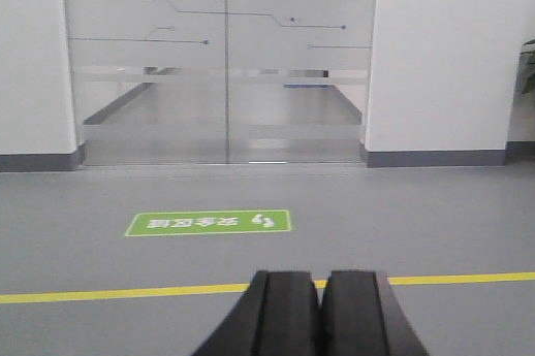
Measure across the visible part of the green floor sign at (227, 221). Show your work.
Physical size ≈ 74.6 cm
Edges: (130, 224), (289, 220)
Size in pixels = sqrt((289 - 130)^2 + (224 - 220)^2) = 159 px
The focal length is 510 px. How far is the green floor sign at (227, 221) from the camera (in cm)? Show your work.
Depth = focal length * physical size / size in pixels = 510 * 74.6 / 159 = 239.3 cm
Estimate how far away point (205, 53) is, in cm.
308.1
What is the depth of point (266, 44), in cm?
310.4
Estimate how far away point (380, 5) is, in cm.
308.1
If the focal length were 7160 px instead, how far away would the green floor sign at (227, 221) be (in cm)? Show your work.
Depth = focal length * physical size / size in pixels = 7160 * 74.6 / 159 = 3359.3 cm
